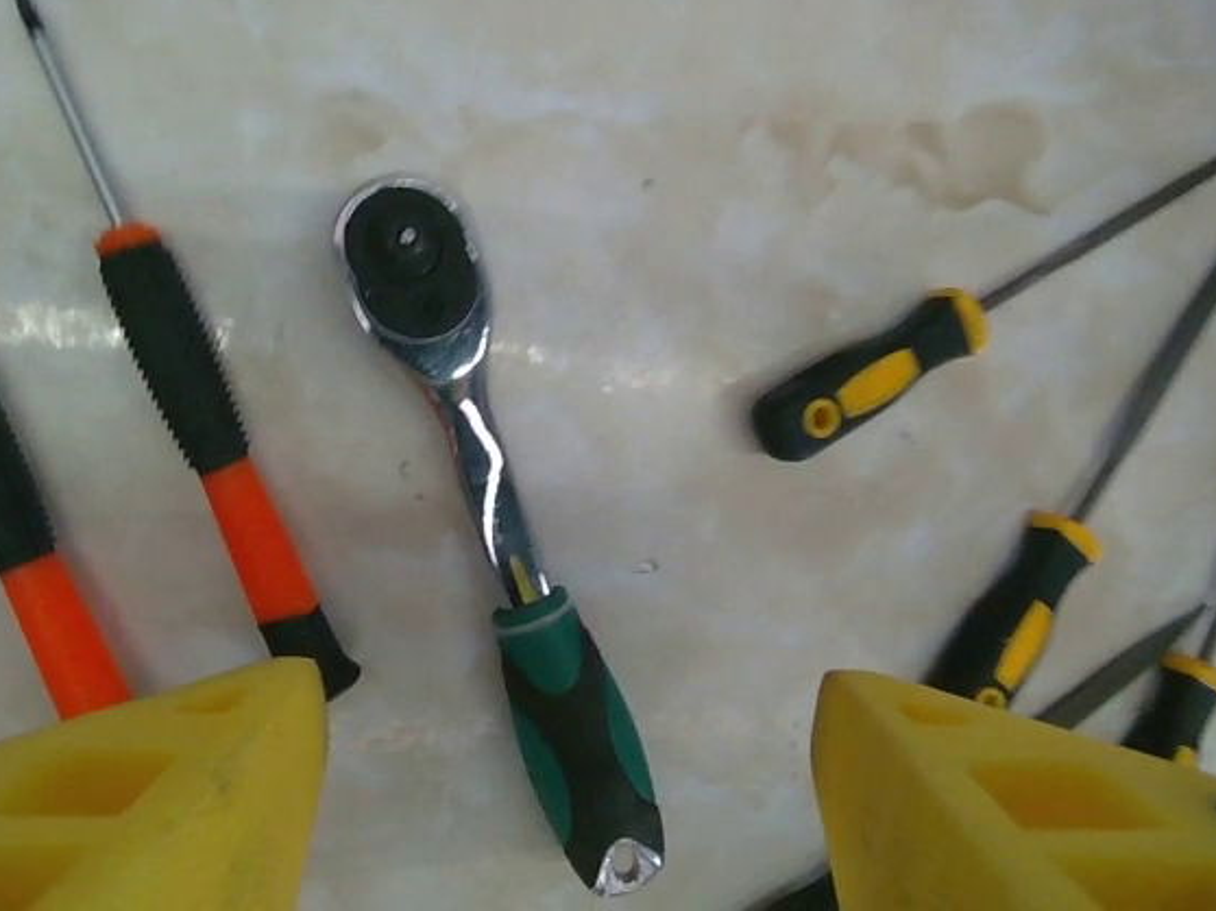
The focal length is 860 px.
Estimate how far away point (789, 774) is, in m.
0.203
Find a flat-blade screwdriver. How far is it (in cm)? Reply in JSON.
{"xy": [147, 288], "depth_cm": 15.0}
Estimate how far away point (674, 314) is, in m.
0.188
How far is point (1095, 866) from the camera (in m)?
0.058
